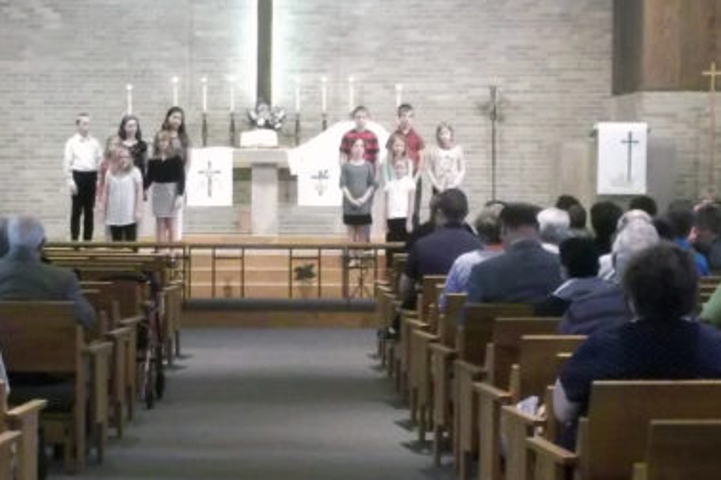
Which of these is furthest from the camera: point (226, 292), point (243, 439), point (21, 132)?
point (21, 132)

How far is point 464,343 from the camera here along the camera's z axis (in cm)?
730

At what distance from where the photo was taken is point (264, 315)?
47.6 feet

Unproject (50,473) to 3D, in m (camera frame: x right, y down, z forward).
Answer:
(-1.47, 1.11, 7.70)

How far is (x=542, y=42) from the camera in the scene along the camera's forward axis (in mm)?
19555

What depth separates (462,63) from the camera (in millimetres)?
19588

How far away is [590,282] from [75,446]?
267 cm

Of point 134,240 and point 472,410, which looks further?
point 134,240

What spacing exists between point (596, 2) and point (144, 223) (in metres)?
6.10

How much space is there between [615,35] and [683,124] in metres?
2.10

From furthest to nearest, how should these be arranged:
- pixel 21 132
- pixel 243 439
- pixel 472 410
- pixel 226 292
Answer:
pixel 21 132 > pixel 226 292 > pixel 243 439 > pixel 472 410

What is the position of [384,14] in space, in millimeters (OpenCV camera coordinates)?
(281, -2687, 19584)

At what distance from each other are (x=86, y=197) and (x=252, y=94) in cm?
303

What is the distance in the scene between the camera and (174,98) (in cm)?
1947

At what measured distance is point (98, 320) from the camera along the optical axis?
27.3 feet

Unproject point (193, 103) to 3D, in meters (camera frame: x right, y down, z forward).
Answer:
(-1.99, -1.63, 19.51)

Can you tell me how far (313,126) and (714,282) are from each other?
1122 cm

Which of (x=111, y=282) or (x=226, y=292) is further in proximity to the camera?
(x=226, y=292)

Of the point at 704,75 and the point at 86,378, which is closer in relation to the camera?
the point at 86,378

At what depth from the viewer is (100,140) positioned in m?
19.4

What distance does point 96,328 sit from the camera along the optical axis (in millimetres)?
8147

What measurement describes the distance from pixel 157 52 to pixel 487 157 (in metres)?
4.12

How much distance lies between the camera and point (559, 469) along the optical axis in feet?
16.1
